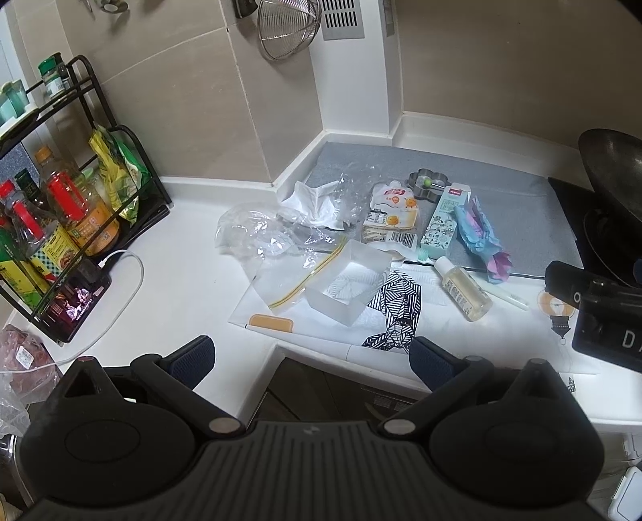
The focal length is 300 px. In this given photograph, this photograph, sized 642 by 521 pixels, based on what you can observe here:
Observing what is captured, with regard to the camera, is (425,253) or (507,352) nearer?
(507,352)

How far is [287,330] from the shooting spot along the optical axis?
0.355m

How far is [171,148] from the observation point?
51.0 centimetres

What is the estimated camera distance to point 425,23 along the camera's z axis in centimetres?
44.8

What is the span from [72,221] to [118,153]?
0.172 metres

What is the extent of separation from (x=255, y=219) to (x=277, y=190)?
0.087m

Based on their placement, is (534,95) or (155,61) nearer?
(155,61)

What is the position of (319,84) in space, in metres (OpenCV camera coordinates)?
(0.002, -0.376, 0.528)

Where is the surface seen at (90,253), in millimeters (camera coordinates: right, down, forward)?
(-453, -29, 467)

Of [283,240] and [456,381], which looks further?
[283,240]

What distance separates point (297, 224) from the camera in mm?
475

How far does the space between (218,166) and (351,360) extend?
0.411 m

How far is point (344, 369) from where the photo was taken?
0.329m

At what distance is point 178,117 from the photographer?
43.9 cm

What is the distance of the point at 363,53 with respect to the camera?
446mm

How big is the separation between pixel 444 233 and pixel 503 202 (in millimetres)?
181

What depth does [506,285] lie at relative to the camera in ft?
1.151

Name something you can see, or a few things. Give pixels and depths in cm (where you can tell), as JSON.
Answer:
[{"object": "small bottle", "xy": [466, 293], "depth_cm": 33.3}, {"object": "frosted plastic box", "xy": [349, 285], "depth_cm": 38.9}, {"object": "food pouch", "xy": [391, 217], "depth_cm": 44.8}, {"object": "toothpaste box", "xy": [443, 217], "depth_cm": 41.4}, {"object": "cable", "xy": [142, 279]}]
